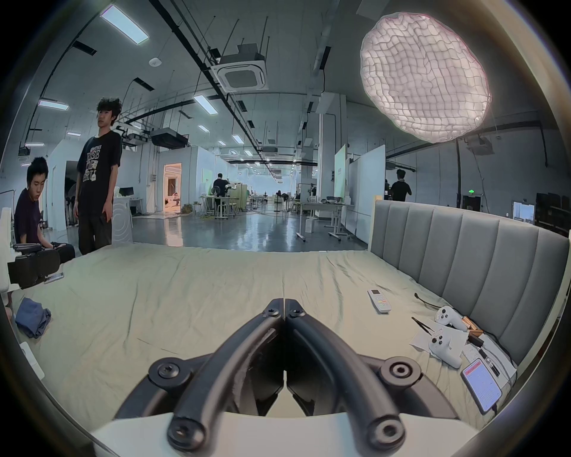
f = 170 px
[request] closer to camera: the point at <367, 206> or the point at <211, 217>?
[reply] The point at <367, 206> is nearer.
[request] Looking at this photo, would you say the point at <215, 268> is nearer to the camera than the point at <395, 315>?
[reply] No
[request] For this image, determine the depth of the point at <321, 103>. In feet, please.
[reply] Around 12.2 feet.
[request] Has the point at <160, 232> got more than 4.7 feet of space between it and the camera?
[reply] Yes
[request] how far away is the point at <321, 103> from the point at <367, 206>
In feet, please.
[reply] Close to 10.3 feet.
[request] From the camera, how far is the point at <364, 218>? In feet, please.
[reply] 10.1 feet from the camera.
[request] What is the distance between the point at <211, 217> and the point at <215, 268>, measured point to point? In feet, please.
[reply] Best guess: 17.9 feet.
